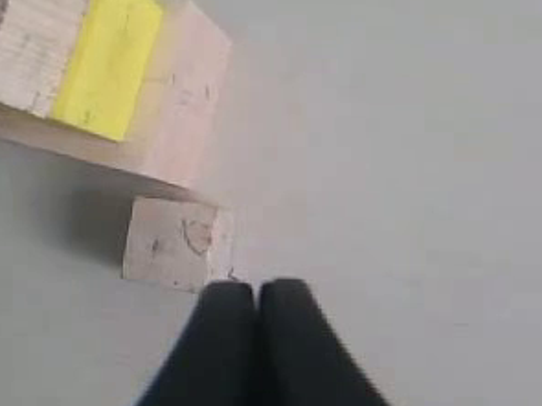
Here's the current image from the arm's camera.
The real width of the small cube @ (x=180, y=241) is roughly 48 mm.
From the viewpoint of this photo, the small cube @ (x=180, y=241) is 409 mm away.
